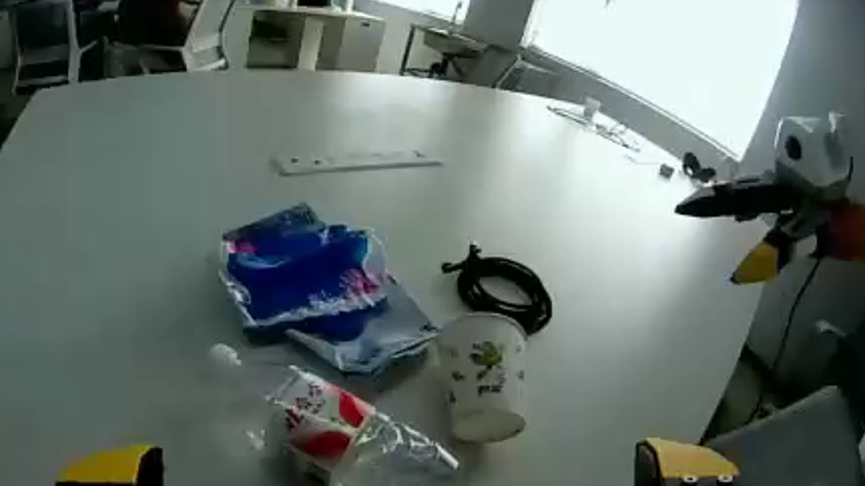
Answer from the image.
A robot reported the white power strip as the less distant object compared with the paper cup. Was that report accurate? no
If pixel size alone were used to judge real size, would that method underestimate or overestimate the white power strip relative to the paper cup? underestimate
